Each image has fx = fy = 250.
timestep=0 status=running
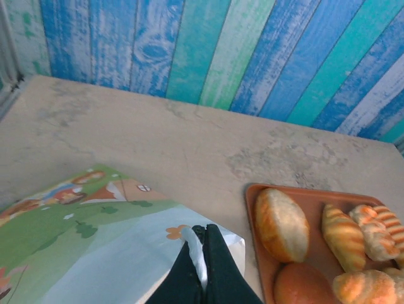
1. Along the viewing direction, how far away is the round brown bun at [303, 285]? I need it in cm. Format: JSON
{"answer_cm": 37.4}
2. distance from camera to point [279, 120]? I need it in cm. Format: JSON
{"answer_cm": 76.8}
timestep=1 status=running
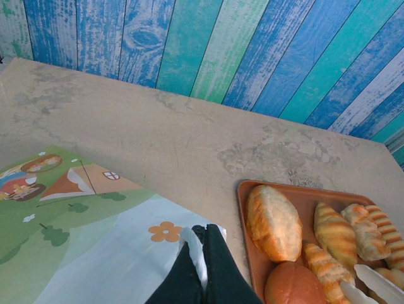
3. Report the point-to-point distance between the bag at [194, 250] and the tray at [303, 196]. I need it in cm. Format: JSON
{"answer_cm": 53.3}
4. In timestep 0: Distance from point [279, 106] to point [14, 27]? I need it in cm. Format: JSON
{"answer_cm": 68.0}
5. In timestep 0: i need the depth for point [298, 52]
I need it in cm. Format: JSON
{"answer_cm": 61.3}
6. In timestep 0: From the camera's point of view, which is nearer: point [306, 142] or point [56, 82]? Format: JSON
{"answer": "point [56, 82]"}
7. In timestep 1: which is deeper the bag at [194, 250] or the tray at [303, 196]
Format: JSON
{"answer": "tray"}
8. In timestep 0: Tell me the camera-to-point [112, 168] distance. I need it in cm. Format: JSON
{"answer_cm": 45.6}
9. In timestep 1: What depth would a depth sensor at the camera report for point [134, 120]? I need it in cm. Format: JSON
{"answer_cm": 53.5}
